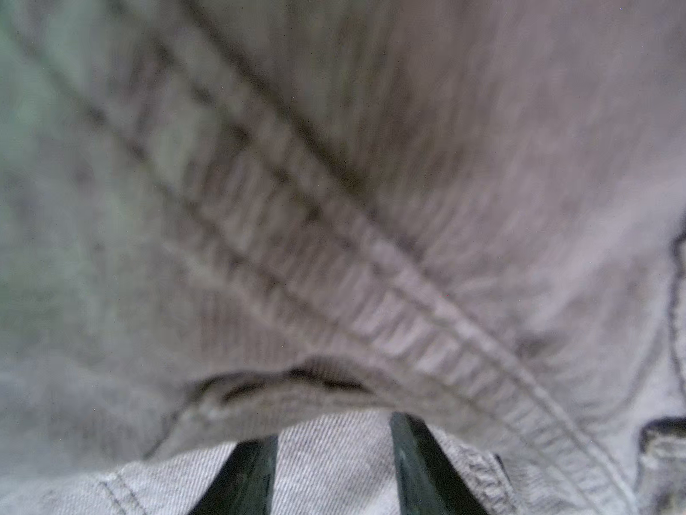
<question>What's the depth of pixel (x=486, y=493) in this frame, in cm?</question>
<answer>10.6 centimeters.</answer>
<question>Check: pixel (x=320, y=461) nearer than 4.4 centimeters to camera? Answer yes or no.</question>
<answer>No.</answer>
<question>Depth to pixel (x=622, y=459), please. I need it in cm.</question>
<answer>9.2 centimeters.</answer>
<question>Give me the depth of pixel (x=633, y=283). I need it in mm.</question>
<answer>71 millimeters.</answer>
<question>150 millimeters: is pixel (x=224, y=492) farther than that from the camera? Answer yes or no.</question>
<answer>No.</answer>
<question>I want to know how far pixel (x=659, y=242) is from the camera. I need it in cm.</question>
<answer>6.8 centimeters.</answer>
